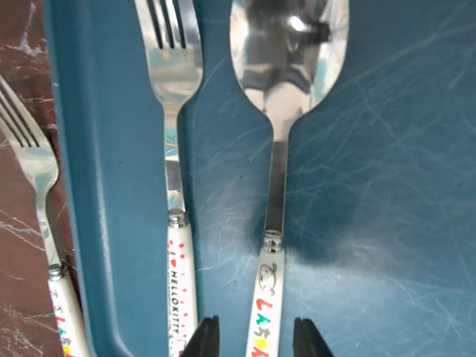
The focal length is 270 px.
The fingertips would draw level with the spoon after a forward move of 1 inch.
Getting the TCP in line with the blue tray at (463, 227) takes 3 inches to the right and 1 inch up.
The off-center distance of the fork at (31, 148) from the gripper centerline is 4 inches to the left.
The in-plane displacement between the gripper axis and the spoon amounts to 0 inches to the right and 4 inches up.
